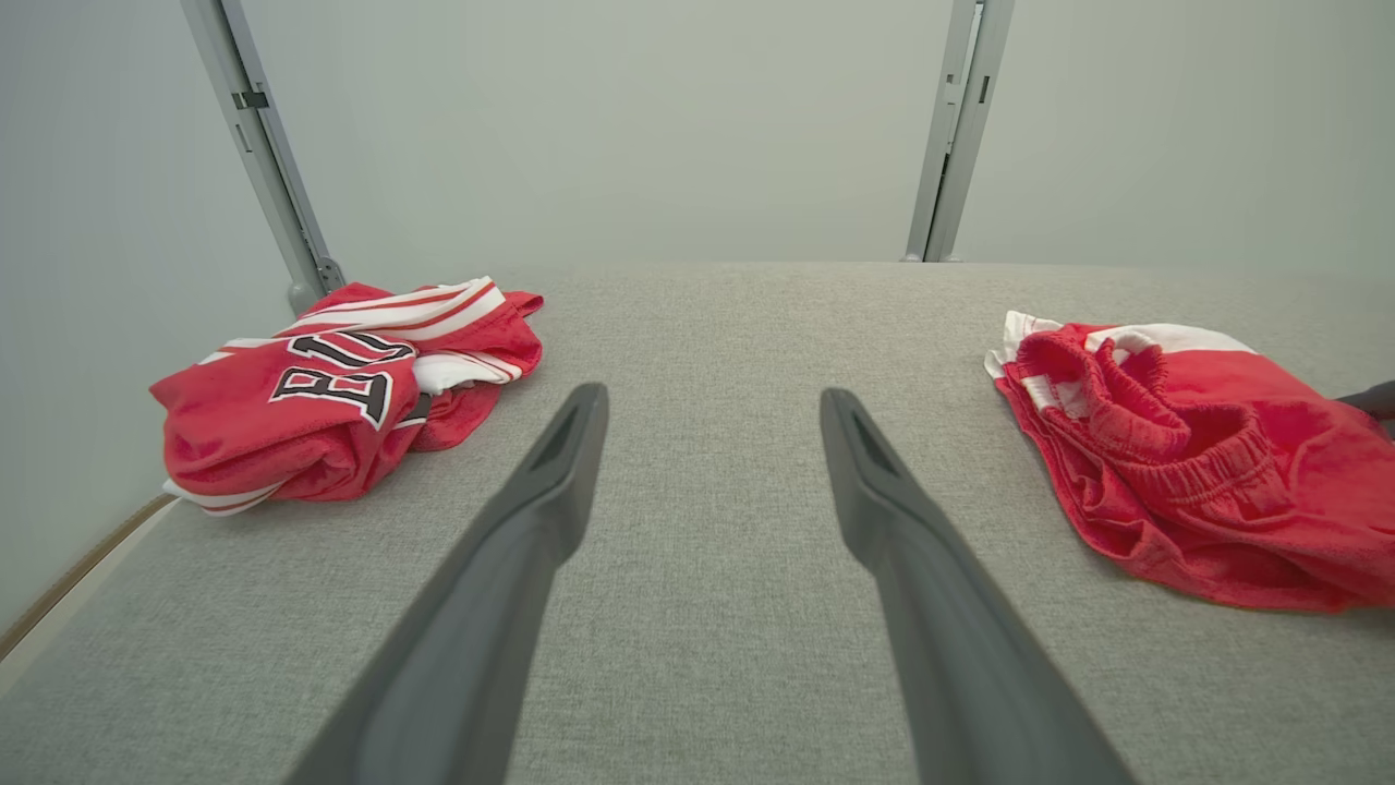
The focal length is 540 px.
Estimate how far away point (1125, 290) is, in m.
0.437
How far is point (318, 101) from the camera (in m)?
0.752
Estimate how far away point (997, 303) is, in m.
0.407
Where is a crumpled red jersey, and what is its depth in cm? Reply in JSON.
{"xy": [339, 383], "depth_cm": 23.8}
